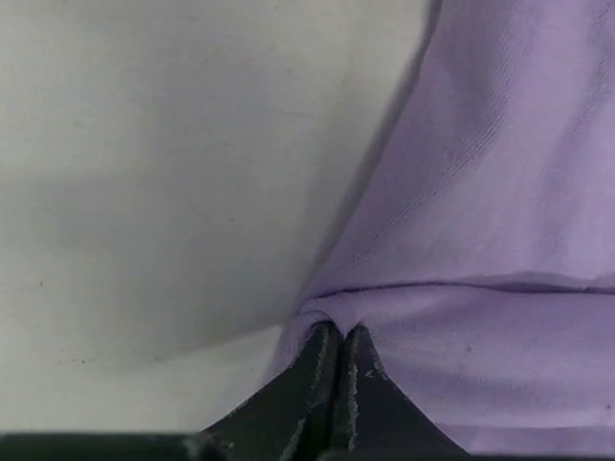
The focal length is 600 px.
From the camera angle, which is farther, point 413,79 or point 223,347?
point 223,347

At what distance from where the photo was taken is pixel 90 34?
0.338 feet

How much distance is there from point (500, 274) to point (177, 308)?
0.10m

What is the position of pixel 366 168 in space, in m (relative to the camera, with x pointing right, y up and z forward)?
(0.014, 0.015, 0.141)

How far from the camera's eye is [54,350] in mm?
133

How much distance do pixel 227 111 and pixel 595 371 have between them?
0.17 m

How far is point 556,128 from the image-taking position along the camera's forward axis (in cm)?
15.7

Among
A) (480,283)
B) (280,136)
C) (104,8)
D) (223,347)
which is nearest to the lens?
(104,8)

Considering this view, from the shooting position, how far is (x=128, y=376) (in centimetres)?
14.6

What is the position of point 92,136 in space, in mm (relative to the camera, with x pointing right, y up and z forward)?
(-38, 17, 112)

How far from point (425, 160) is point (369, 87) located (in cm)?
2.4

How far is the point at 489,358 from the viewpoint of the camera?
182 mm

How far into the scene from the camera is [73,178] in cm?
11.5

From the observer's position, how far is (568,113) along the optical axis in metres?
0.16

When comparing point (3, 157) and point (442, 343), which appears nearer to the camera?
point (3, 157)

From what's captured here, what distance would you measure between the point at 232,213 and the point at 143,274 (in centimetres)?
2.3

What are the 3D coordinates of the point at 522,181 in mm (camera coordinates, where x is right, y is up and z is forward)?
(60, 14, 162)

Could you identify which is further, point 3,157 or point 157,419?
point 157,419

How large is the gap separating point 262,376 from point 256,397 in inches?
2.78

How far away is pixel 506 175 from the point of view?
0.16 metres

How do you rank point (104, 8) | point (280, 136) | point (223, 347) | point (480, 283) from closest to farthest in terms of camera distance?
point (104, 8) → point (280, 136) → point (223, 347) → point (480, 283)

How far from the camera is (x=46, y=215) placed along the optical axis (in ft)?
0.38
